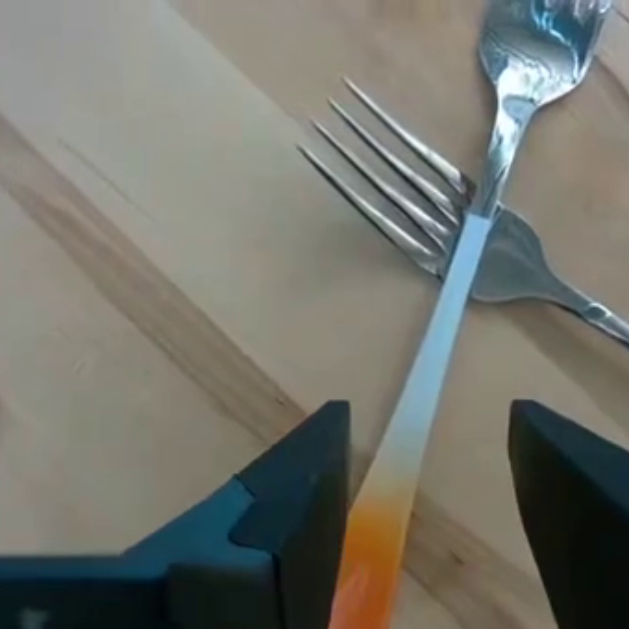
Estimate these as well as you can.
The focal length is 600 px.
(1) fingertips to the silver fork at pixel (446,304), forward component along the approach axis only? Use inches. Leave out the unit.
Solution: 1.3
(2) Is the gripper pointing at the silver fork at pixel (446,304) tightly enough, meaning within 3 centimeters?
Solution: Yes.
